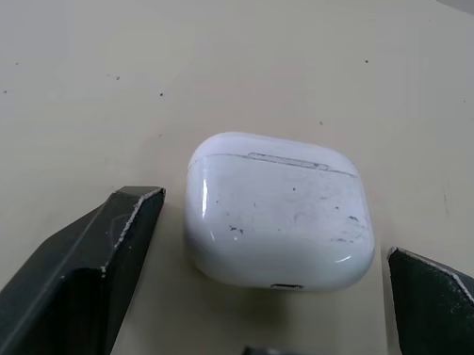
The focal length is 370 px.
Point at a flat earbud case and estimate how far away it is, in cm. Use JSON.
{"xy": [279, 217], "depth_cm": 8.8}
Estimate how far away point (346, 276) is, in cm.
9.0
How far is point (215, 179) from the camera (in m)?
0.09
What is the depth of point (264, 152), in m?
0.10
